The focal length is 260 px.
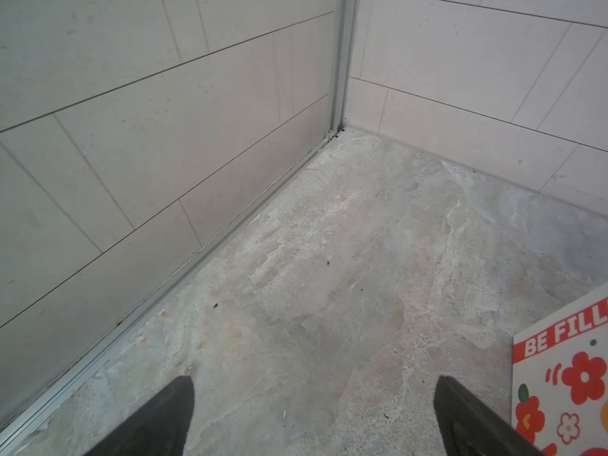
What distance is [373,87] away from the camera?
20.02 inches

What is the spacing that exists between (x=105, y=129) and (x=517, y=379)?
16.85 inches

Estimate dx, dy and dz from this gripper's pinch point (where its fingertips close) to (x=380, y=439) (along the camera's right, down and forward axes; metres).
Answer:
(0.063, 0.113, 0.115)

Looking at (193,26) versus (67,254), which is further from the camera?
(193,26)

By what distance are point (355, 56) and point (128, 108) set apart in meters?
0.412

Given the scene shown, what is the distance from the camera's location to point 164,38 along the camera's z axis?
0.242 metres

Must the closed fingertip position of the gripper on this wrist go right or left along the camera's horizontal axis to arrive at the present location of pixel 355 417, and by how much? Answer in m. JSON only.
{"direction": "right", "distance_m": 0.043}

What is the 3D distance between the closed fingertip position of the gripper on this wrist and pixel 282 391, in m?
0.165

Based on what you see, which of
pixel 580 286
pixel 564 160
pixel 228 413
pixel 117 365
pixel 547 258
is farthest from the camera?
pixel 564 160

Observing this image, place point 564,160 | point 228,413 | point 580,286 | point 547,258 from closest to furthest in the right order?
point 228,413 → point 580,286 → point 547,258 → point 564,160

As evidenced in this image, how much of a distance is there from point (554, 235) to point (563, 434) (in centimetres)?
29.1

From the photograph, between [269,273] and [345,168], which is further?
[345,168]

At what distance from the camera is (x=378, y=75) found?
1.615ft

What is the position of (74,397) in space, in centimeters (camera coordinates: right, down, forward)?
(-20.8, 14.4, 23.1)

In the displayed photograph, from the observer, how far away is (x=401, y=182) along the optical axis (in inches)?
16.76

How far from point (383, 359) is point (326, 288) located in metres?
0.093

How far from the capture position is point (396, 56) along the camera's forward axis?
458 millimetres

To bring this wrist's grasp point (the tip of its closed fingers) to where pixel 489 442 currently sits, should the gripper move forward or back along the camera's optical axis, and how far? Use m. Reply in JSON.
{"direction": "back", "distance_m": 0.027}

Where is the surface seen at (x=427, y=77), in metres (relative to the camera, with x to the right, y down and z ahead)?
(0.215, -0.242, 0.447)

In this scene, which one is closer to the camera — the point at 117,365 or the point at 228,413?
the point at 228,413

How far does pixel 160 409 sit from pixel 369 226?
32.2 centimetres

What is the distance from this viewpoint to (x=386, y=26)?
0.443 meters

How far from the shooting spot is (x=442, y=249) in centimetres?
33.6

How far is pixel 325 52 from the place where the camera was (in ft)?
1.482

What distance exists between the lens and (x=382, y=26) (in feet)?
1.462

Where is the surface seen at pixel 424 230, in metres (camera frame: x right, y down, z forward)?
(0.173, 0.005, 0.357)

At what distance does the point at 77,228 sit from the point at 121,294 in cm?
9.4
